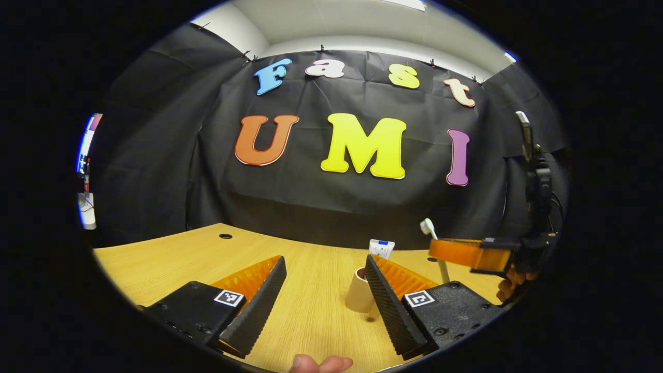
What distance separates pixel 412,261 from the camera? Answer: 50.3 cm
Camera distance of pixel 278,308? Answer: 21.0 cm
What's the depth to pixel 414,116? Answer: 63.8 cm
Need depth of pixel 212,254 from the camera. Answer: 33.3 cm
I'd like to know which is nearer the camera: pixel 247,287 or pixel 259,77. Answer: pixel 247,287
